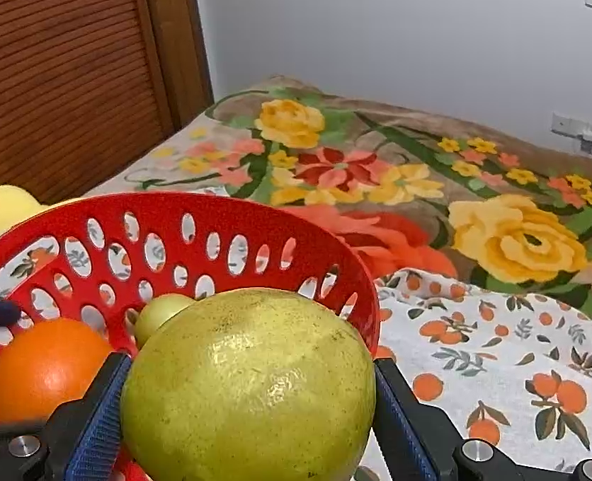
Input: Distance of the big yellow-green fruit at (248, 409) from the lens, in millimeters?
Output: Around 85 mm
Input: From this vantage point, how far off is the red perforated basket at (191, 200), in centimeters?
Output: Around 29.5 cm
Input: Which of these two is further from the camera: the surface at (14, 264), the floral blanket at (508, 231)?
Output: The floral blanket at (508, 231)
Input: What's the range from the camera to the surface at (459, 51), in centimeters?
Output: Around 173.1 cm
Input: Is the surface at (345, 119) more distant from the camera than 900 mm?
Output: Yes
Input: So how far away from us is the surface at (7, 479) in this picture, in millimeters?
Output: Around 58 mm
